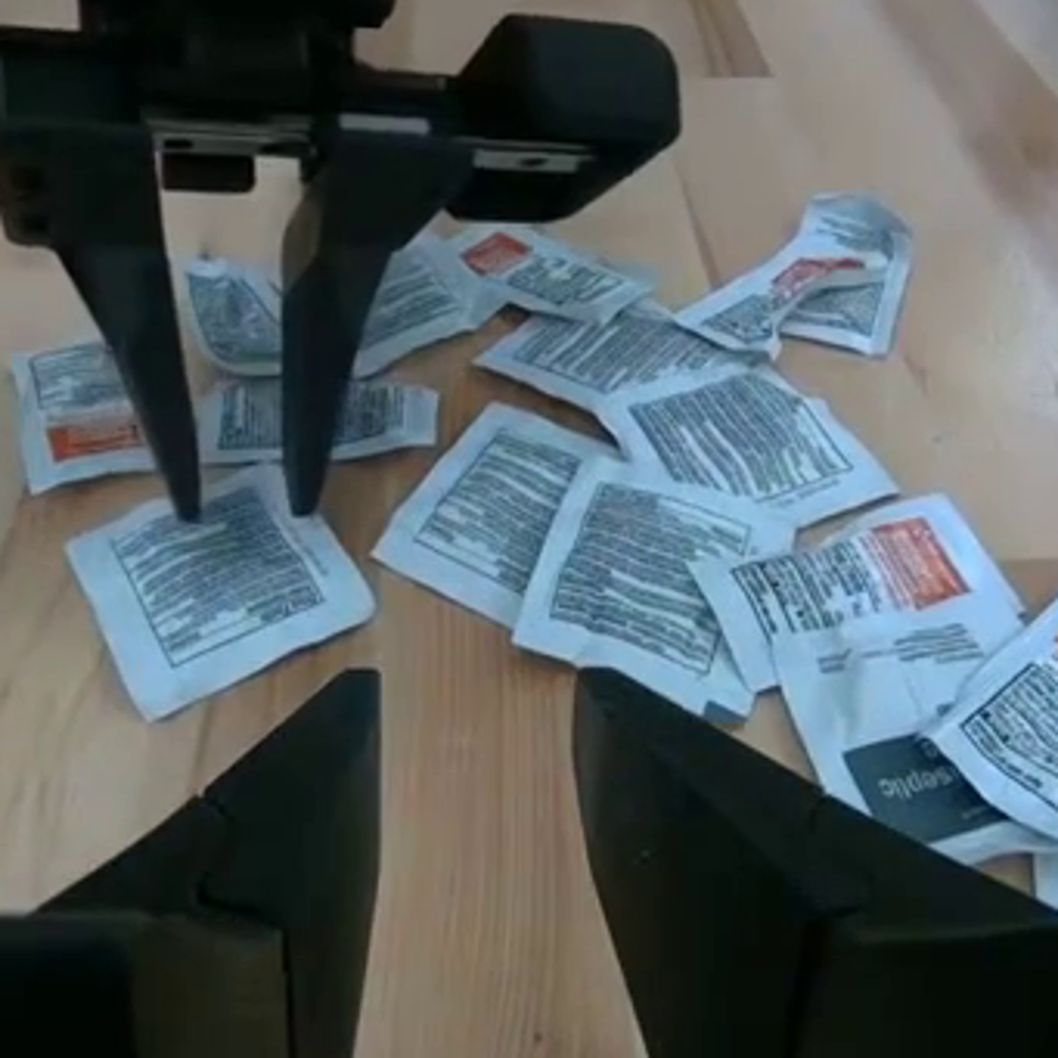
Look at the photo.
- Can you tell whether the white packet at pixel x=215, y=594 is broader than 0.04 m?
- Yep.
- please estimate depth for the white packet at pixel x=215, y=594
Give it in metres.
- About 0.215 m.
